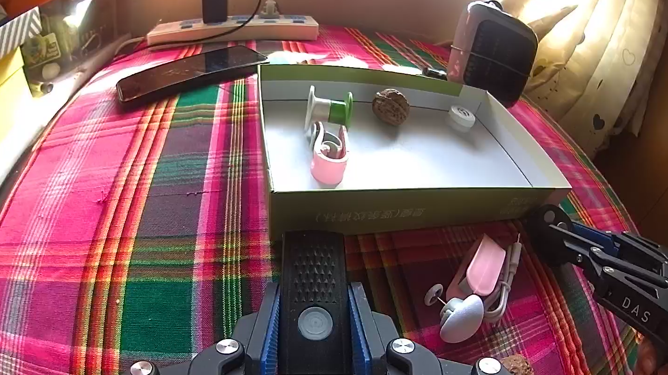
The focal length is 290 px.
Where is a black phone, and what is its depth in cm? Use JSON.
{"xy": [228, 63], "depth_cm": 25.9}
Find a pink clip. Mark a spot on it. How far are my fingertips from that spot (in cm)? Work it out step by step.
Where the fingertips would meet: at (312, 292), depth ≈ 13.1 cm
Pink clip: at (330, 148), depth ≈ 17.6 cm
Ahead = object depth − fingertip depth = 17.6 − 13.1 = 4.5 cm
Right of the fingertips ≈ 1.1 cm
Down from the fingertips ≈ -7.8 cm
Distance = √(ahead² + right² + down²) = √(4.5² + 1.1² + (-7.8)²) = 9.1 cm
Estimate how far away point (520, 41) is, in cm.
23.7
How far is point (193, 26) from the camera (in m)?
0.33
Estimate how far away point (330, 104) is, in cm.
18.9
